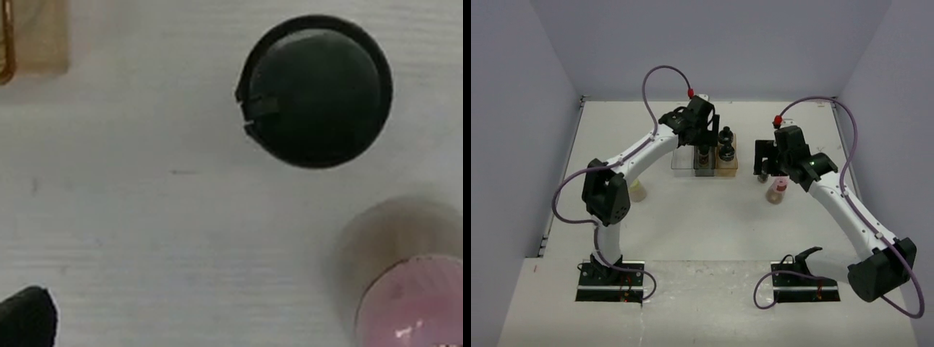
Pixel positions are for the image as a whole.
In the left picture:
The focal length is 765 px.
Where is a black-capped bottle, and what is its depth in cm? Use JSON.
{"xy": [314, 92], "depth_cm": 20.2}
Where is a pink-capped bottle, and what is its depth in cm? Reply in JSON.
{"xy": [427, 346], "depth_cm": 20.7}
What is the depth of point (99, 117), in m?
0.31
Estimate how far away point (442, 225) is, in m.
0.31
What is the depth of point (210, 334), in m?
0.32
